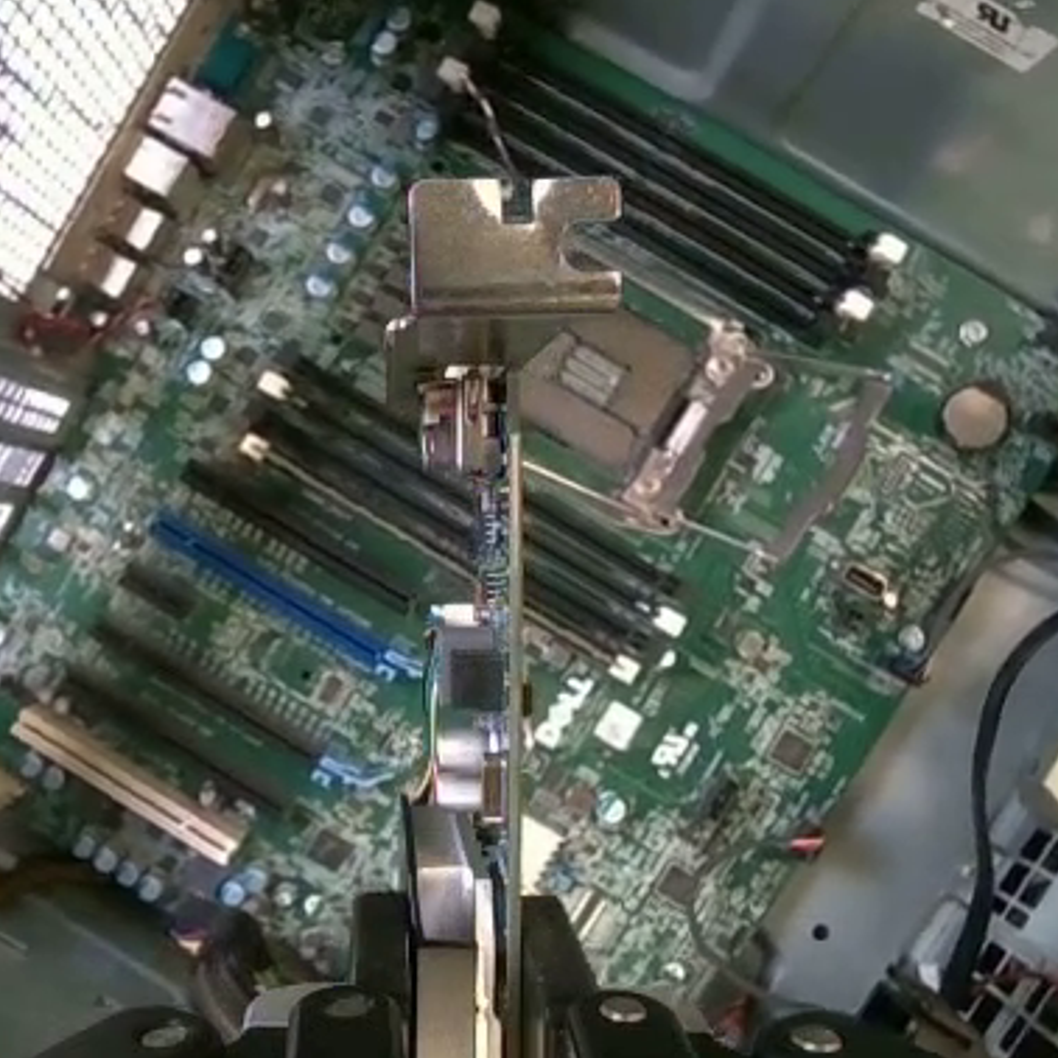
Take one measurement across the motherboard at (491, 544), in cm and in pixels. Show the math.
Physical size ≈ 29.0 cm
Edge pixels: (107, 328), (868, 757)
Size in pixels = √((868 - 107)² + (757 - 328)²) = 874 px
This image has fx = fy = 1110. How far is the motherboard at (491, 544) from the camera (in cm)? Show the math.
Distance = focal length · physical size / size in pixels = 1110 · 29.0 / 874 = 36.8 cm
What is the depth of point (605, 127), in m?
0.358
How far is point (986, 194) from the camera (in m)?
0.311
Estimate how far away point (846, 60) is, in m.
0.292
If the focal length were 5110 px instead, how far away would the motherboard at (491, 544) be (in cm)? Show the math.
Distance = focal length · physical size / size in pixels = 5110 · 29.0 / 874 = 169.6 cm
